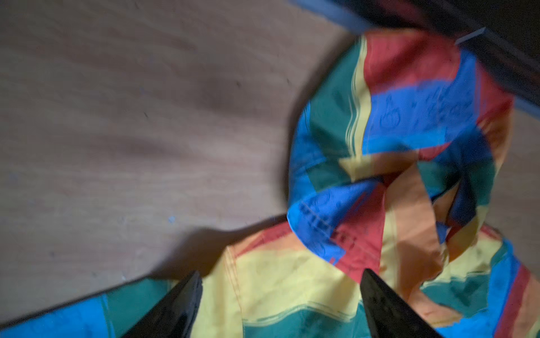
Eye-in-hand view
[INFO] the hood at 409,117 distance (gripper tips): 8.3 inches.
[INFO] the jacket at 291,292 lateral side: Right.
[INFO] Tool tip up/down in camera frame to the jacket at 291,292: Down.
